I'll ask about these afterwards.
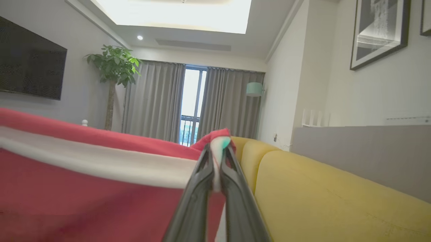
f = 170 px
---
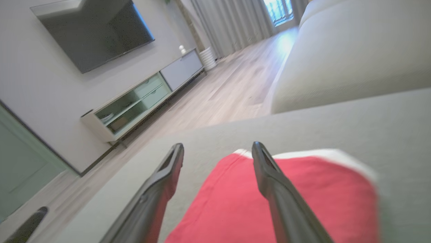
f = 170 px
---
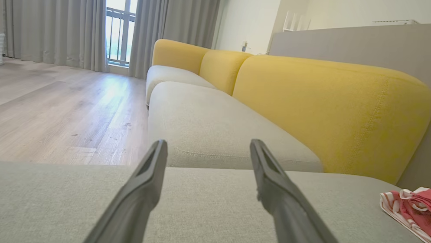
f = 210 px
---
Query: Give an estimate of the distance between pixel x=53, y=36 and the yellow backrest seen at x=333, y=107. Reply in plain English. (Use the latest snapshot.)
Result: About 3.69 m apart.
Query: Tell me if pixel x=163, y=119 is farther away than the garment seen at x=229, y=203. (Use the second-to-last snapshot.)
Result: Yes
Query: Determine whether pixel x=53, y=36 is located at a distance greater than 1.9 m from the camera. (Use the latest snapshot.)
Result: Yes
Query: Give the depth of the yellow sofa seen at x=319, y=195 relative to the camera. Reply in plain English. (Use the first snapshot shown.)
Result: Approximately 0.51 m.
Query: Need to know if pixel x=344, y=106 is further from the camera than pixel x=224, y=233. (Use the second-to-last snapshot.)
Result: Yes
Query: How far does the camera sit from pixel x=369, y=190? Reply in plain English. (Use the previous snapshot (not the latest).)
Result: About 0.12 m from the camera.
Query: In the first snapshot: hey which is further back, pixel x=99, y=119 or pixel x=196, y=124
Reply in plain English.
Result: Pixel x=196, y=124 is the more distant one.
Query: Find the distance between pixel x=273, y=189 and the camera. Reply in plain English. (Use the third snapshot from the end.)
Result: Estimated at 0.93 m.
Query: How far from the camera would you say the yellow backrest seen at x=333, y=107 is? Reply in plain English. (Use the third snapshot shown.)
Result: Estimated at 0.79 m.
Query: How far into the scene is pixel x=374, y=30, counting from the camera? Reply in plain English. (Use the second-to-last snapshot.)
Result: Close to 0.48 m.
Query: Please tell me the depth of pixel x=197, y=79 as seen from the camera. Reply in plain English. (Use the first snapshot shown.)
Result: Roughly 3.72 m.
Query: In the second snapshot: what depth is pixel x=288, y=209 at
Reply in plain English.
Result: Approximately 0.06 m.
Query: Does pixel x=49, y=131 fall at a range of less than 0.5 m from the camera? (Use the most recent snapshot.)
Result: No
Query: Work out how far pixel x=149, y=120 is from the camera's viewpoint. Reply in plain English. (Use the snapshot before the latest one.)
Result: Around 2.36 m.
